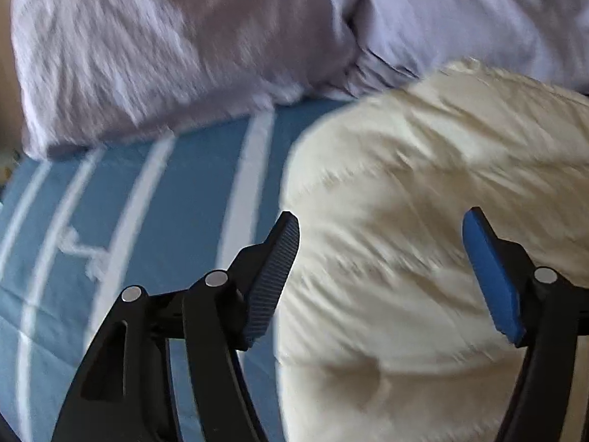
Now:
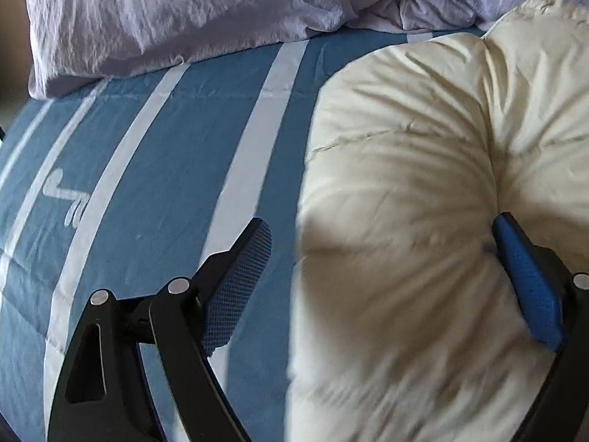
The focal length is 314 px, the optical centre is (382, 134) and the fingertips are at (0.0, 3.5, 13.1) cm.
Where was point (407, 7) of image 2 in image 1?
[354, 76]
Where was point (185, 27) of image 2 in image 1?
[173, 106]
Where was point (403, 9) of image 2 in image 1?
[351, 78]
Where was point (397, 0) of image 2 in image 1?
[346, 71]
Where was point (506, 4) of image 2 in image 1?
[437, 67]
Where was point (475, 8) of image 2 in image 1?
[413, 73]
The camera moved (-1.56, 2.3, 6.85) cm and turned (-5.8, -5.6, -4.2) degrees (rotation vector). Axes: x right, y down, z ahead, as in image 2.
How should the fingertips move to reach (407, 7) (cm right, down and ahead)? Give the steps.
Match in image 1: (354, 76)
Lens distortion: too large to triangulate
Depth by eye: about 31.5 cm
Right of the camera: about 2.7 cm
Down from the camera: about -13.5 cm
From the fingertips = (right, down, depth) - fingertips = (2.7, -13.5, 31.5) - (0.0, 3.5, 13.1) = (2.7, -17.0, 18.4) cm
Would the fingertips close on that exact spot? no
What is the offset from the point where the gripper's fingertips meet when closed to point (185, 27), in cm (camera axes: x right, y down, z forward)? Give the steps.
Match in image 1: (173, 106)
Lens distortion: too large to triangulate
Depth by eye: about 25.0 cm
Right of the camera: about -19.2 cm
Down from the camera: about -10.4 cm
From the fingertips = (right, down, depth) - fingertips = (-19.2, -10.4, 25.0) - (0.0, 3.5, 13.1) = (-19.2, -13.9, 11.9) cm
Would the fingertips close on that exact spot? no
